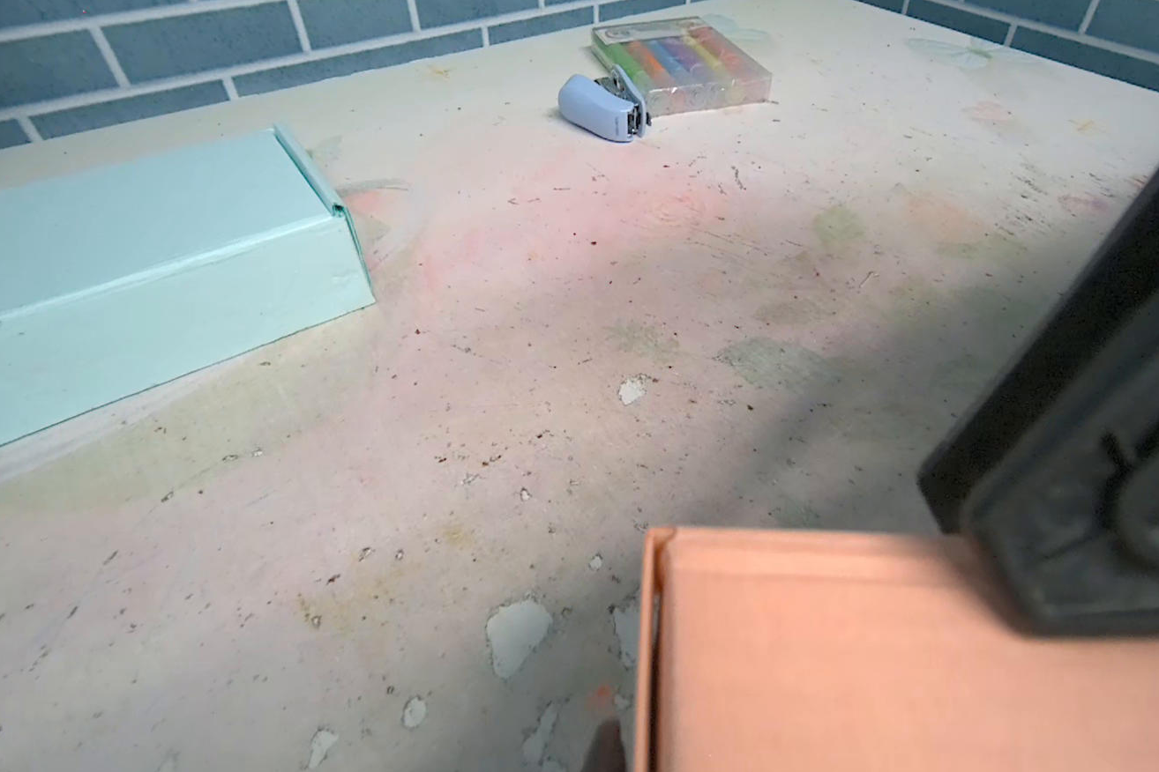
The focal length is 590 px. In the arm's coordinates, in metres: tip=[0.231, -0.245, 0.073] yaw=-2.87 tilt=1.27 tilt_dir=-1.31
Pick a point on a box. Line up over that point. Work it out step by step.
Box: at (54, 294)
Spot straight below the gripper: (640, 744)
Gap right in the picture ≈ -0.209 m
Gap up in the picture ≈ 0.147 m
Picture right, in the arm's axes = (cos(yaw), sin(yaw)) = (cos(-2.87), sin(-2.87)) = (-0.963, -0.268)
Picture up, in the arm's axes = (-sin(yaw), cos(yaw)) = (0.268, -0.963)
Move = gap right × picture right + gap up × picture up = -0.209 × (-0.963, -0.268) + 0.147 × (0.268, -0.963) = (0.241, -0.086) m
Goal = tip + move = (0.231, -0.245) + (0.241, -0.086) = (0.472, -0.331) m
Length of the move = √(0.241² + (-0.086)²) = 0.256 m
Already lined up (within 0.02 m)? 0.256 ≥ 0.02, so no
